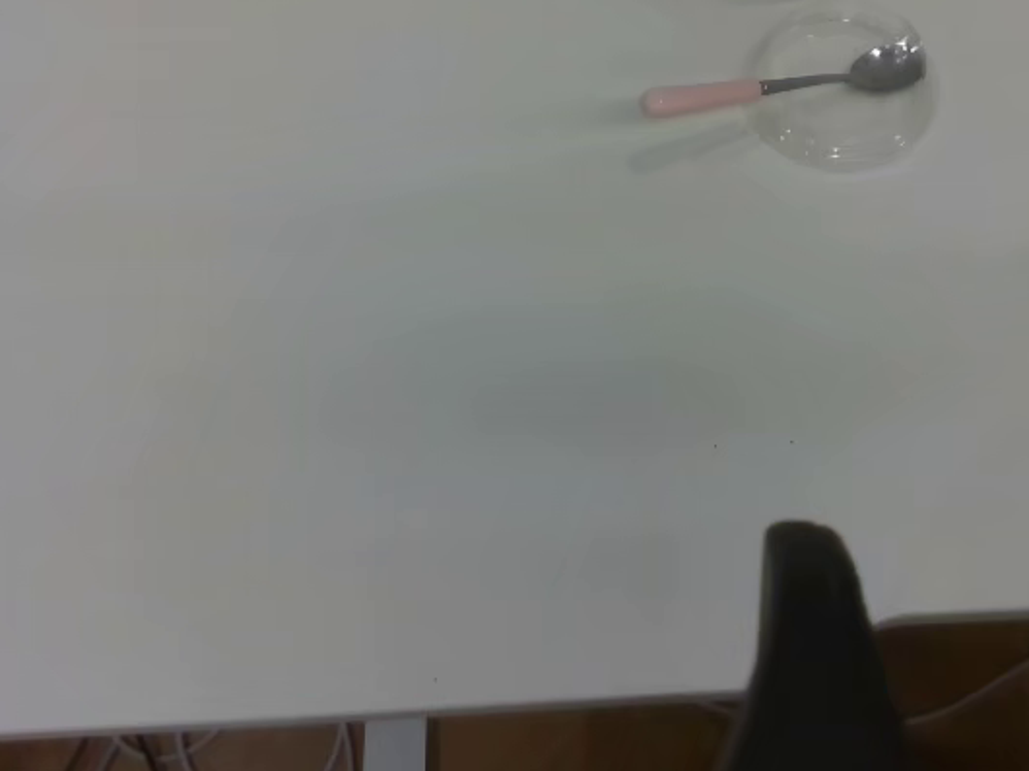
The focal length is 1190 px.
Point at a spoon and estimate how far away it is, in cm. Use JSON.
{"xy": [886, 68], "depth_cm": 56.5}
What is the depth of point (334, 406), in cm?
49.9
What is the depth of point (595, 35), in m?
0.58
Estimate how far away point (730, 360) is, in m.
0.51
